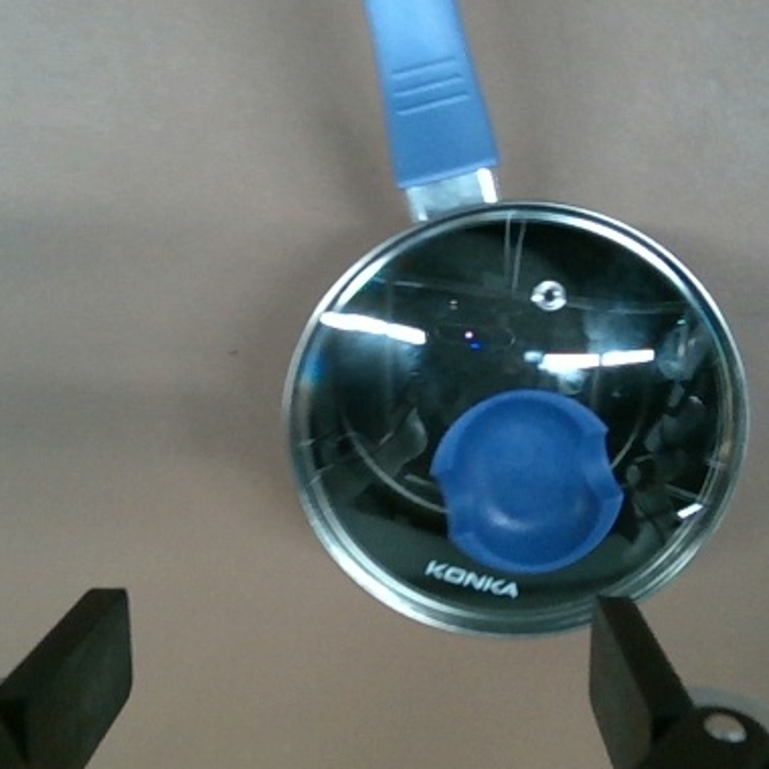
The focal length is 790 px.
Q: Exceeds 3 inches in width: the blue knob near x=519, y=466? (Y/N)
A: N
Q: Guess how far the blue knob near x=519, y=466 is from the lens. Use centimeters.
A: Close to 25.1 centimeters.
